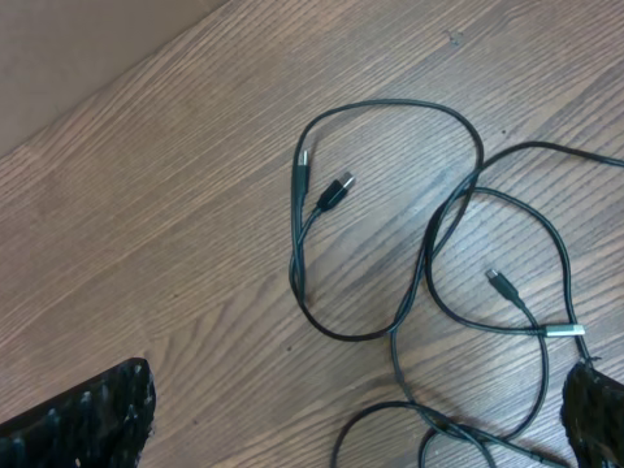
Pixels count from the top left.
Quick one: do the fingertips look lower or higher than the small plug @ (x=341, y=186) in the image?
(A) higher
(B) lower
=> (B) lower
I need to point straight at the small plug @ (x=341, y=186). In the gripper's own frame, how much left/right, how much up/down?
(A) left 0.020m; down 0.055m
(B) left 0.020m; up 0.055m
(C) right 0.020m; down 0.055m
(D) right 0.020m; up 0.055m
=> (A) left 0.020m; down 0.055m
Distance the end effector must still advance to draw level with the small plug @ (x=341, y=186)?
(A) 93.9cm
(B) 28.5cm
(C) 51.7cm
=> (B) 28.5cm
